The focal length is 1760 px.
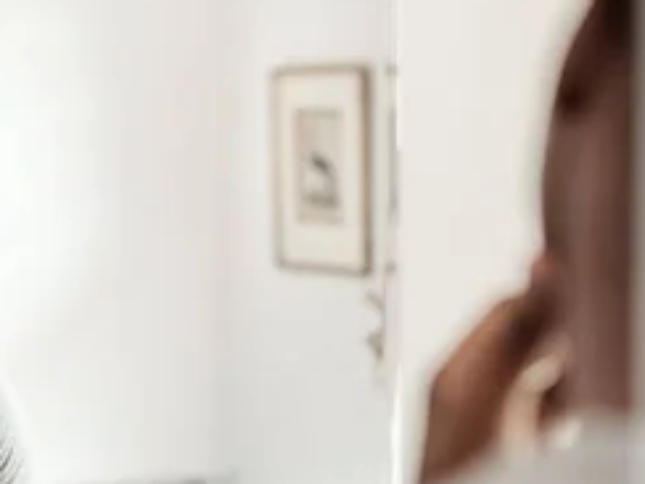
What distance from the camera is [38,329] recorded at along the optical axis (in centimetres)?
99

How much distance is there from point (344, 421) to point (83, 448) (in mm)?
159

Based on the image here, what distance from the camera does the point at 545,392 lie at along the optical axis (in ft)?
3.28

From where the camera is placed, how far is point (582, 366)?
1008 millimetres

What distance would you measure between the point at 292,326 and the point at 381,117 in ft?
0.45

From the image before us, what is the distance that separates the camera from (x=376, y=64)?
3.50ft

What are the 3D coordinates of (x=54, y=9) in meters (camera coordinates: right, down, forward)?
(-0.15, -0.13, 0.99)

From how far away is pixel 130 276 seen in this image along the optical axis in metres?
1.01

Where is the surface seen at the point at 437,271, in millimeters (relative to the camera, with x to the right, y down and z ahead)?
(70, 18, 1074)

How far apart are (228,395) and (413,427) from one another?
11 centimetres

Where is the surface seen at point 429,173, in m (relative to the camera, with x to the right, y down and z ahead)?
(0.07, -0.04, 1.08)

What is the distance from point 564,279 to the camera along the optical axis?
1.03m

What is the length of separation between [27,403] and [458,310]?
0.86 feet

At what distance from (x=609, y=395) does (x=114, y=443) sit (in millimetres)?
283

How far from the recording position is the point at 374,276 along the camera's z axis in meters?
1.07

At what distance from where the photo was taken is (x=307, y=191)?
40.9 inches

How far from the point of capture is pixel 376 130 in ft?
3.51

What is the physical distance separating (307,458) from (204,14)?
268 mm
